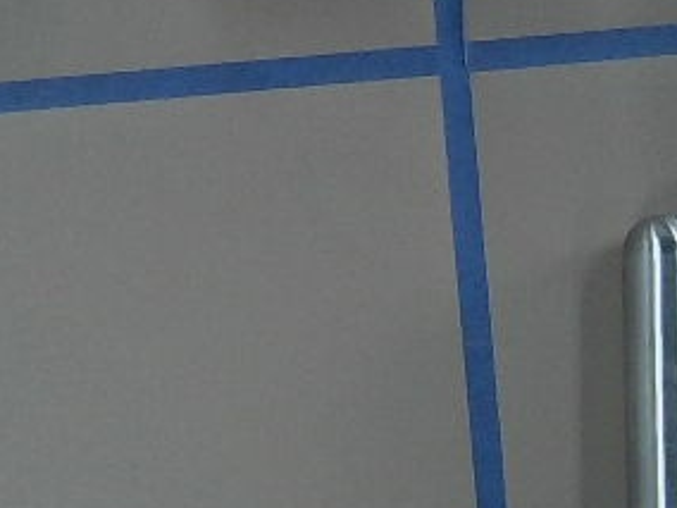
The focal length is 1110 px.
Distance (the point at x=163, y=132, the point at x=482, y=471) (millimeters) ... 152
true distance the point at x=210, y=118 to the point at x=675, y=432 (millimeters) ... 180
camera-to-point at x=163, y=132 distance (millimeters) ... 361
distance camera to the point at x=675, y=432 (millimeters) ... 351
